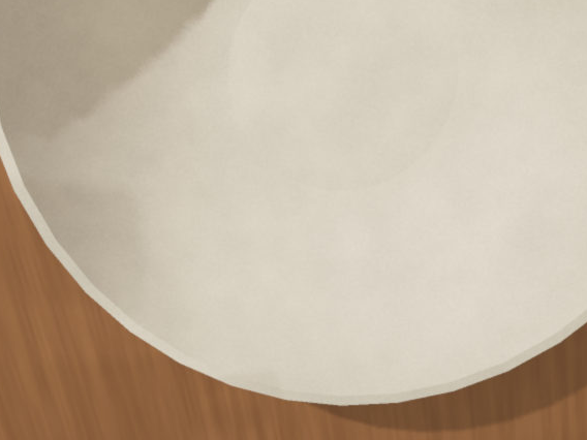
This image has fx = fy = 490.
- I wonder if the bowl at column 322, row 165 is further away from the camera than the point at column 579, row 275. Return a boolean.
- true
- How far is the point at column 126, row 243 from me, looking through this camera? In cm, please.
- 14.3cm
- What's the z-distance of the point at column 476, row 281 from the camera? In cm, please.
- 15.1cm
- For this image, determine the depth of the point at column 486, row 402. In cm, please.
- 19.4cm
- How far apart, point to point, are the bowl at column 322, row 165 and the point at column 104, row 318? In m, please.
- 0.103m
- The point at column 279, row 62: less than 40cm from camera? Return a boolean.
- true
